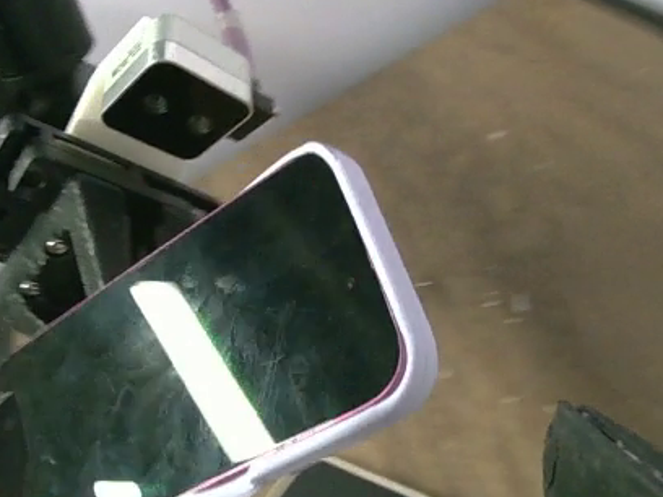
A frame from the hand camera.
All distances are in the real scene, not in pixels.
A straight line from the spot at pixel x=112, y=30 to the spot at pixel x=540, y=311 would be 54 centimeters long.
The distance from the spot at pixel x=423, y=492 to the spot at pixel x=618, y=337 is 15 centimeters.
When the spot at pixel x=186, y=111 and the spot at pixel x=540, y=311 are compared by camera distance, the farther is the spot at pixel x=540, y=311.
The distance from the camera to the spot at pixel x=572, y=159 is 51 centimeters.
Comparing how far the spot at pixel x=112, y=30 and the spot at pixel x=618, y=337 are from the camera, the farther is the spot at pixel x=112, y=30.
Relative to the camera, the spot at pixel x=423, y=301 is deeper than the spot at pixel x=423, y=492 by 9 centimeters.
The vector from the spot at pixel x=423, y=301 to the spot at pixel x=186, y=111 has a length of 30 centimeters.
